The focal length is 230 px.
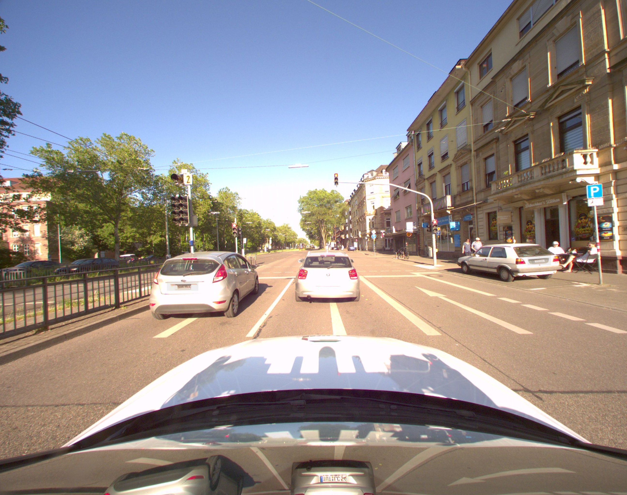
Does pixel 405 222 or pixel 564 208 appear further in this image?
pixel 405 222

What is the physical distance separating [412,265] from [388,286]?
30.0ft

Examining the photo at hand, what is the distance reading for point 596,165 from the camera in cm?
940

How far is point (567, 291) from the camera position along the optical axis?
7.00 meters

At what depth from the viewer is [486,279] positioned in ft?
32.1

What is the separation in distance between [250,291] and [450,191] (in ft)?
65.3

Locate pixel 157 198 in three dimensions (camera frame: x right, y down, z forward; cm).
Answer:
(-2870, -836, 4196)

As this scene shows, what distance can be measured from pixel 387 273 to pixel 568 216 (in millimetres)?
8567

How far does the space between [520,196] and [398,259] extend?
36.1 feet

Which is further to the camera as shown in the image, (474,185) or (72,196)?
(72,196)

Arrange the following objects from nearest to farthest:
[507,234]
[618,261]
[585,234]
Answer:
1. [618,261]
2. [585,234]
3. [507,234]

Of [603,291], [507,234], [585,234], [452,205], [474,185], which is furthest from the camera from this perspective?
[452,205]

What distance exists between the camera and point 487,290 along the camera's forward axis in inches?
299

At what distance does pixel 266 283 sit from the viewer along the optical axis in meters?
9.67

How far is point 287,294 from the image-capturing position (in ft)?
24.3

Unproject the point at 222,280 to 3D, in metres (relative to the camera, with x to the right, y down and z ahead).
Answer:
(-1.97, 0.69, 4.84)

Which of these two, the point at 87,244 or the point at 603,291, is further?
the point at 87,244

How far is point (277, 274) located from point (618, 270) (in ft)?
46.3

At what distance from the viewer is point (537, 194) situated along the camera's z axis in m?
12.0

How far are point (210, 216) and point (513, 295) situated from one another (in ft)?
180

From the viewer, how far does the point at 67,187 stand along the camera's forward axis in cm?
2358

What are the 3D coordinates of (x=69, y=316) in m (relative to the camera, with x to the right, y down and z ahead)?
(-4.80, 1.34, 4.53)

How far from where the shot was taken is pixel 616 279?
7880 millimetres
